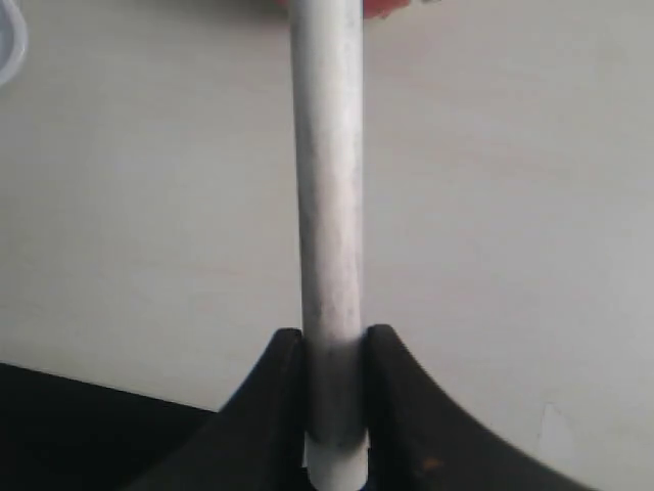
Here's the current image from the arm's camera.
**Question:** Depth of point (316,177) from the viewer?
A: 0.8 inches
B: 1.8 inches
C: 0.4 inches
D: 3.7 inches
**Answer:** D: 3.7 inches

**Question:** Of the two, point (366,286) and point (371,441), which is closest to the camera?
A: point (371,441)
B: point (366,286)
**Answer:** A: point (371,441)

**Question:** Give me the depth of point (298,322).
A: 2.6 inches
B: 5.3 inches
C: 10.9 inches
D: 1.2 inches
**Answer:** C: 10.9 inches

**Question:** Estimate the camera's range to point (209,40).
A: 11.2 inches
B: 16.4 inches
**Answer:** A: 11.2 inches

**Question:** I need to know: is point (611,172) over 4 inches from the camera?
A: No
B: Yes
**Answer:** B: Yes

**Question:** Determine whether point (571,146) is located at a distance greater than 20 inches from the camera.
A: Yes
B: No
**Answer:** B: No

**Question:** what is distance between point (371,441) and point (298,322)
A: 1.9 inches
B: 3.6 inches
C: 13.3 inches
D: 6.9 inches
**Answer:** D: 6.9 inches

